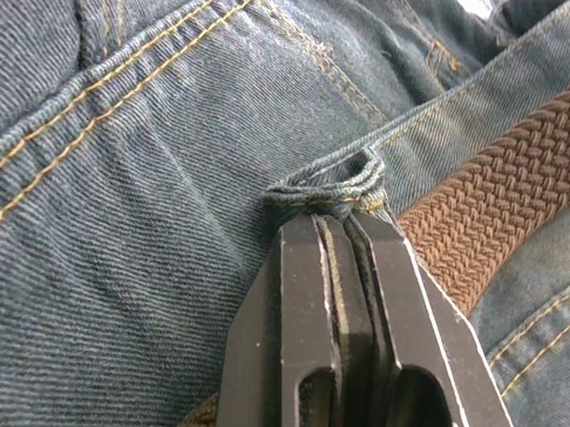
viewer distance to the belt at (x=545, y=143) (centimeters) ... 11.0
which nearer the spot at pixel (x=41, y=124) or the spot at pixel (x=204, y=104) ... spot at pixel (x=41, y=124)
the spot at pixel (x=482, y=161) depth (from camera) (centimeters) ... 10.7
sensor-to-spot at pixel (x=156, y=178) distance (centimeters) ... 8.8
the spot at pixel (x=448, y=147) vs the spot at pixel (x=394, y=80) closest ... spot at pixel (x=448, y=147)
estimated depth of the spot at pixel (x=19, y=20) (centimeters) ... 7.9
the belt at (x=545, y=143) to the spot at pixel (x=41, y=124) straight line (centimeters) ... 10.9
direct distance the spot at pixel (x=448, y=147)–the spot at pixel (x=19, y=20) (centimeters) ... 9.8
